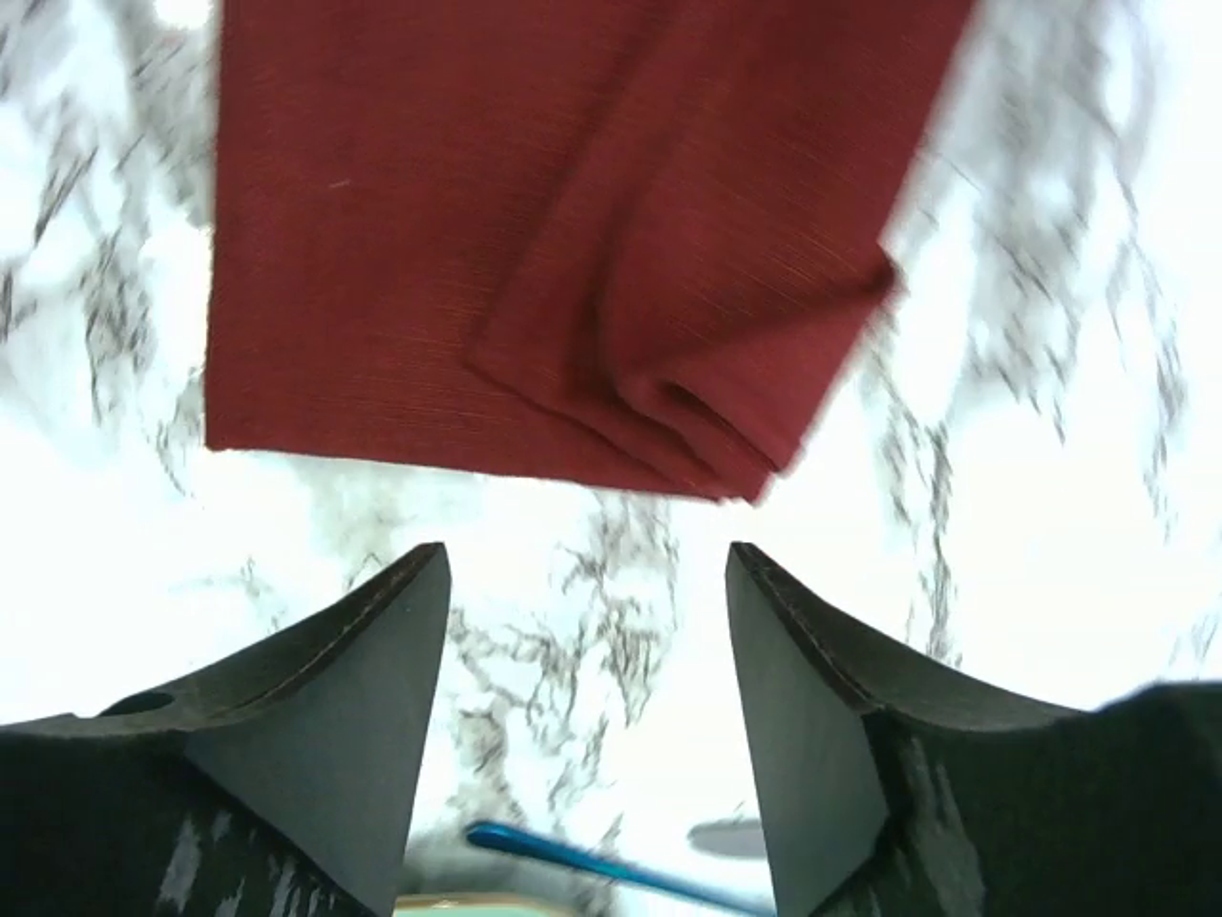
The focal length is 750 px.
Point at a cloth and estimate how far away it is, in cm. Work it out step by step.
Location: (537, 237)
Endpoints: (217, 218), (880, 251)
Apparent span = √((880 − 217)² + (251 − 218)²) = 664 px
True span ≈ 17.4 cm
Distance from the camera = focal length × true span / apparent span = 750 × 17.4 / 664 = 19.7 cm
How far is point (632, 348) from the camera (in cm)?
20.6
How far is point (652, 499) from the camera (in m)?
0.233
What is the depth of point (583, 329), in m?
0.202
